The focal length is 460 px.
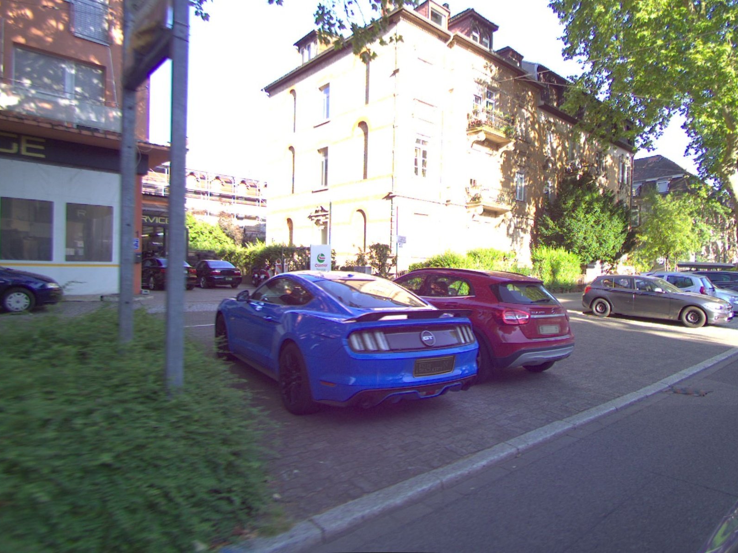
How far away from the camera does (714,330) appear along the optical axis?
12.1 meters

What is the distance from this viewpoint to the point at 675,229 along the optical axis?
38121 mm

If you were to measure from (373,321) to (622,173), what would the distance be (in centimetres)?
4227

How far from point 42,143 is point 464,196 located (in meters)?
18.3

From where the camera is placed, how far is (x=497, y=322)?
5.78 m

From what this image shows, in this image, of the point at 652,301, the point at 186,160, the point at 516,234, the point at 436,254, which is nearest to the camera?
the point at 186,160

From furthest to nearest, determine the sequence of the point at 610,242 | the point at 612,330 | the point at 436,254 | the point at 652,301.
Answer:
1. the point at 610,242
2. the point at 436,254
3. the point at 652,301
4. the point at 612,330

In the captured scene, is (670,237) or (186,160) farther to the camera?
(670,237)

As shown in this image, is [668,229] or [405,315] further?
[668,229]

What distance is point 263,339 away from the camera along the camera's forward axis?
5.54 meters

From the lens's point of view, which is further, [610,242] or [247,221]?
[247,221]

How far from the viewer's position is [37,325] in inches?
174

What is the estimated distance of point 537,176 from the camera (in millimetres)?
29983

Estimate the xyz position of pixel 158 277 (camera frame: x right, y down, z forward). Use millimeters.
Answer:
(-8820, 42, 19631)

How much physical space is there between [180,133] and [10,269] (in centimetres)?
1109

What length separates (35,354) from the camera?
13.7ft

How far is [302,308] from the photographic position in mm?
4836

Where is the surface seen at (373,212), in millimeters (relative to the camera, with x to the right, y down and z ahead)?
(260, -3116, 23158)

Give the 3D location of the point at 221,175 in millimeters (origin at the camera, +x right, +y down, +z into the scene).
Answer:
(-16822, -11043, 52732)

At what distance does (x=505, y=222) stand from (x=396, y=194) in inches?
342

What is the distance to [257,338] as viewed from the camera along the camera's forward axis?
5.72 meters

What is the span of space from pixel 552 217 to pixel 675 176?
119 ft

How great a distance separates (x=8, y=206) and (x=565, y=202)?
27.7m
